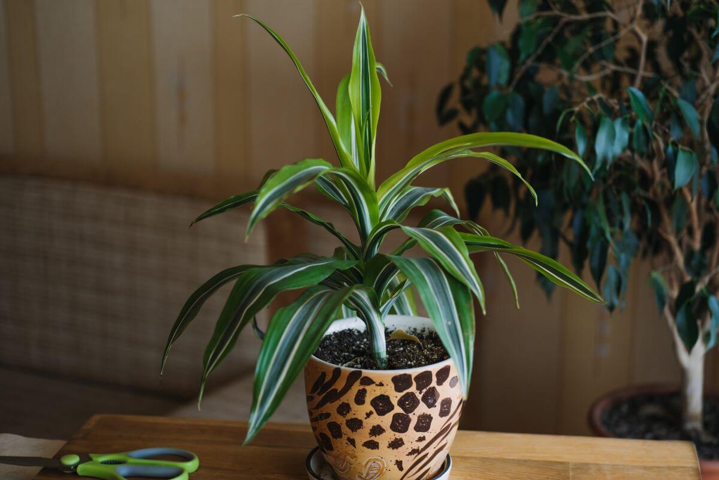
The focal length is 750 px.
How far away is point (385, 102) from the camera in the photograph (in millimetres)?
1775

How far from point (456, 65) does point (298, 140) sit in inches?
17.3

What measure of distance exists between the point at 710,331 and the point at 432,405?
2.47ft

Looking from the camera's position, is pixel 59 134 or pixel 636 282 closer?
pixel 636 282

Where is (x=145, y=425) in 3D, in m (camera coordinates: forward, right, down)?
(1.02, -0.29, 0.25)

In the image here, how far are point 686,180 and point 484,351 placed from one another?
84 centimetres

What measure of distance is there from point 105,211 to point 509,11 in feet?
3.48

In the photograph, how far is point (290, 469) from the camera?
899mm

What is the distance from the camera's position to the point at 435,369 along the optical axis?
2.45 ft

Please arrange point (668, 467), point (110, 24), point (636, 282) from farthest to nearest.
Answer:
point (110, 24) > point (636, 282) > point (668, 467)

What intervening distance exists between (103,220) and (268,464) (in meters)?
1.12

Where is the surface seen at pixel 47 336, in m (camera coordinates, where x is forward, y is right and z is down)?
(1.93, -0.80, 0.25)

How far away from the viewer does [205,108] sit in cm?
195

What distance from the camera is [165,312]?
1.80 metres

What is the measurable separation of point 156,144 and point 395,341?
1.37 metres

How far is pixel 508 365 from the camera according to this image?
1.85 m

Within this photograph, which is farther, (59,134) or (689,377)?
(59,134)

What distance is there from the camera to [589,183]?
3.82ft

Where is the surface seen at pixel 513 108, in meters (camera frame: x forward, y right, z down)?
(1.23, 0.25, -0.22)

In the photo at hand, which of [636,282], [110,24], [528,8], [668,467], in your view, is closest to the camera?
[668,467]

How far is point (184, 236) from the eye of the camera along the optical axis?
1766mm

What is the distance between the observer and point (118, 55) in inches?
79.1
